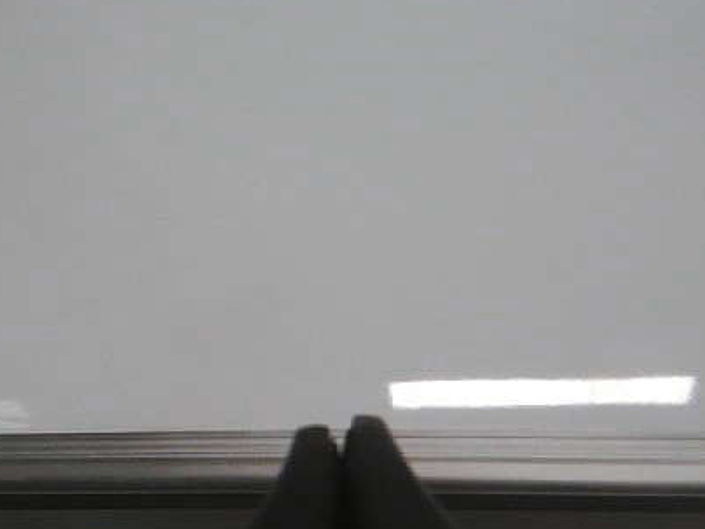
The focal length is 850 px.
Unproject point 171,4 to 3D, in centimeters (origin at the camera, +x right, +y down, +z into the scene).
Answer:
(-7.3, -10.6, 34.6)

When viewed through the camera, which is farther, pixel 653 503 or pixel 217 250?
pixel 217 250

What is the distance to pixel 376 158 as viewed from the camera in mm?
324

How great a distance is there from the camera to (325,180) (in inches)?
12.78

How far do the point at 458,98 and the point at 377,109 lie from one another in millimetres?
31

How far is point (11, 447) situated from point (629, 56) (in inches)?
10.68

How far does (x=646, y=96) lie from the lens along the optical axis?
314 millimetres

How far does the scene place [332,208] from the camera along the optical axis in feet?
1.058

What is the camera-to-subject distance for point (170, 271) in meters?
0.327

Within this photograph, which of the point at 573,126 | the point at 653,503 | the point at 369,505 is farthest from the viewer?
the point at 573,126

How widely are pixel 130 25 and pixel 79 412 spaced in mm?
156

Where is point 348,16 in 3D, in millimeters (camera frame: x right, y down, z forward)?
(-2, -97, 335)

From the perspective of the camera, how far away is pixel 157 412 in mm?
317

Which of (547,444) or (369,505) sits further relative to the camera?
(547,444)

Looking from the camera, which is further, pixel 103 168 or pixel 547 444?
pixel 103 168

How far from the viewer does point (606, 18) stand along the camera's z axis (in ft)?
1.051

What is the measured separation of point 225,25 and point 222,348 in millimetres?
129

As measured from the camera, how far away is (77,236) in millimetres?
334

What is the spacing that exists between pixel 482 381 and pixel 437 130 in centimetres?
9.5

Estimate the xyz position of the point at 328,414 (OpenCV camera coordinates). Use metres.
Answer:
(-0.009, 0.054, 0.309)

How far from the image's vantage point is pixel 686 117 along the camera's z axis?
310 mm

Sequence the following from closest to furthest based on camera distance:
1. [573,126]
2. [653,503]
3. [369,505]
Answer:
[369,505]
[653,503]
[573,126]

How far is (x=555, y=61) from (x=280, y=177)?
4.42 inches
